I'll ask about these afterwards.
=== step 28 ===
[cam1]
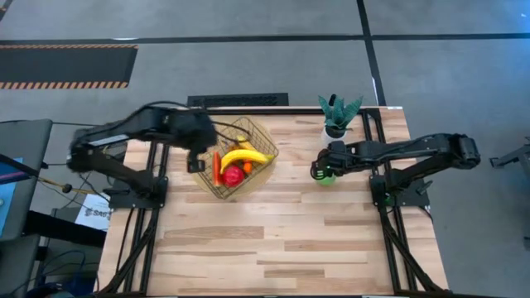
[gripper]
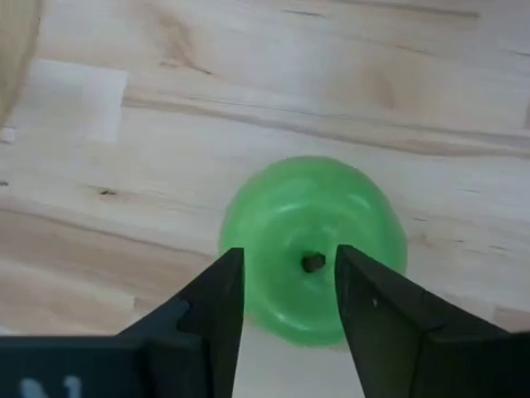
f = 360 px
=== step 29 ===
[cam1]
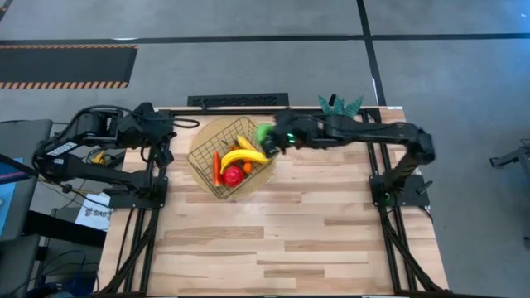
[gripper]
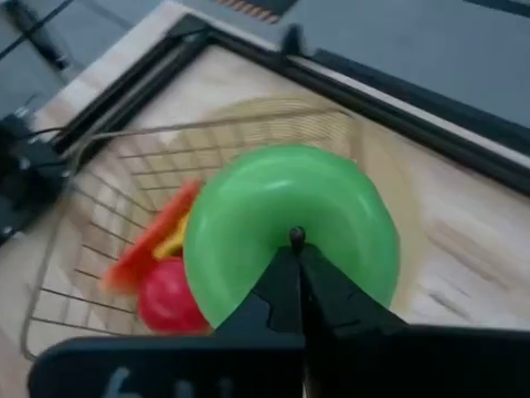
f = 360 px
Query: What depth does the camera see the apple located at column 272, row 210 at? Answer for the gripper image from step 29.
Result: 11.6 centimeters
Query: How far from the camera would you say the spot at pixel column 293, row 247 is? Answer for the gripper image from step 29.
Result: 10.7 centimeters
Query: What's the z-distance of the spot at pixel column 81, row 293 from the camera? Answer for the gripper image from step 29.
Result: 43.0 centimeters
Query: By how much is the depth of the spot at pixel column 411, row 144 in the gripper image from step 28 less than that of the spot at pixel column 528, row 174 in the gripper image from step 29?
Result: 19.0 centimeters
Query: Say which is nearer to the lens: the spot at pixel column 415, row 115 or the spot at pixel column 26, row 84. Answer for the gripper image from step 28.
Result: the spot at pixel column 415, row 115
